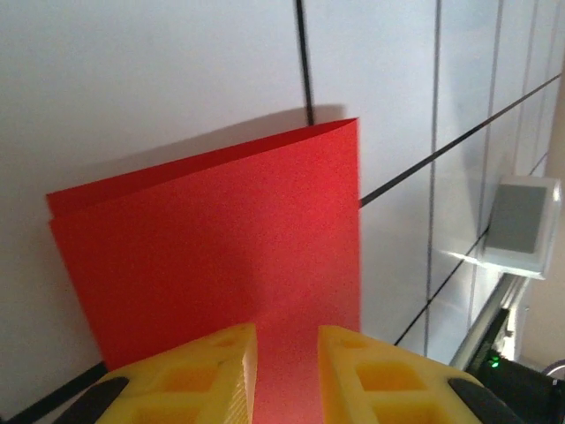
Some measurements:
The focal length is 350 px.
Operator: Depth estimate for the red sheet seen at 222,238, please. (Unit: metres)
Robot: 0.090 metres
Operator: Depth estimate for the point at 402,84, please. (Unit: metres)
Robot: 0.153 metres
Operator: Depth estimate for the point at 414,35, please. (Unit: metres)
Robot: 0.152 metres
